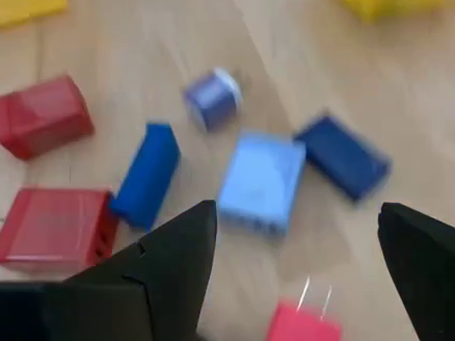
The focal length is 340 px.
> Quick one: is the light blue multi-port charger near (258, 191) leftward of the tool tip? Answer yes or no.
Yes
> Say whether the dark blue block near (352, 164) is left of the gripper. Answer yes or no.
No
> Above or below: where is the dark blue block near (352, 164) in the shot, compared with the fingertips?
Above
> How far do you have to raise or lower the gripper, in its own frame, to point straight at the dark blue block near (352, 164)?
Down: 2.6 cm
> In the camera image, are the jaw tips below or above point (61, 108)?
Below
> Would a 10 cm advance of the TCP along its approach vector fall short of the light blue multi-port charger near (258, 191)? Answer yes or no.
No
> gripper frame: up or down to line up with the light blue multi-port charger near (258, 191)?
Down
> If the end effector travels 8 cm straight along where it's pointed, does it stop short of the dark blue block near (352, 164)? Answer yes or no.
Yes
